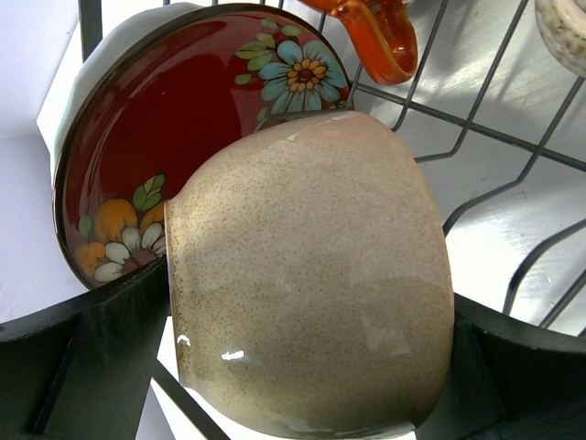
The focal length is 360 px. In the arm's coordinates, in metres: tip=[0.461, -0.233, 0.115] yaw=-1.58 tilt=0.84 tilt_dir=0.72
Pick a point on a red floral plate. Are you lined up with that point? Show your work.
Red floral plate: pixel (192, 89)
Going straight down, the gripper lands at: (377, 214)
Error right in the image ≈ -0.036 m
Error up in the image ≈ 0.069 m
Image right, in the arm's axes = (cos(yaw), sin(yaw)) = (cos(-1.58), sin(-1.58)) = (-0.009, -1.000)
Image up, in the arm's axes = (-sin(yaw), cos(yaw)) = (1.000, -0.009)
Move = error right · image right + error up · image up = -0.036 · (-0.009, -1.000) + 0.069 · (1.000, -0.009) = (0.069, 0.035) m
New position = tip + move = (0.461, -0.233) + (0.069, 0.035) = (0.530, -0.198) m
Distance to move = √(0.069² + 0.035²) = 0.077 m
Lined up (within 0.02 m)? 0.077 ≥ 0.02, so no
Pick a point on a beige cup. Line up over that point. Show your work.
Beige cup: pixel (312, 297)
Going straight down, the gripper lands at: (377, 214)
Error right in the image ≈ 0.048 m (measured parallel to the ground, though from here the point appears left of the landing spot)
Error up in the image ≈ 0.020 m (measured parallel to the ground, though from here the point appears below the landing spot)
Image right, in the arm's axes = (cos(yaw), sin(yaw)) = (cos(-1.58), sin(-1.58)) = (-0.009, -1.000)
Image up, in the arm's axes = (-sin(yaw), cos(yaw)) = (1.000, -0.009)
Move = error right · image right + error up · image up = 0.048 · (-0.009, -1.000) + 0.020 · (1.000, -0.009) = (0.020, -0.048) m
New position = tip + move = (0.461, -0.233) + (0.020, -0.048) = (0.481, -0.281) m
Distance to move = √(0.020² + (-0.048)²) = 0.052 m
Lined up already (within 0.02 m)? 0.052 ≥ 0.02, so no
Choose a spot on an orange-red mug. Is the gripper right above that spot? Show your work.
Orange-red mug: pixel (389, 20)
Going straight down, the gripper lands at: (377, 214)
Error right in the image ≈ 0.020 m
Error up in the image ≈ 0.097 m
Image right, in the arm's axes = (cos(yaw), sin(yaw)) = (cos(-1.58), sin(-1.58)) = (-0.009, -1.000)
Image up, in the arm's axes = (-sin(yaw), cos(yaw)) = (1.000, -0.009)
Move = error right · image right + error up · image up = 0.020 · (-0.009, -1.000) + 0.097 · (1.000, -0.009) = (0.097, -0.021) m
New position = tip + move = (0.461, -0.233) + (0.097, -0.021) = (0.558, -0.254) m
Distance to move = √(0.097² + (-0.021)²) = 0.099 m
Lined up (within 0.02 m)? 0.099 ≥ 0.02, so no
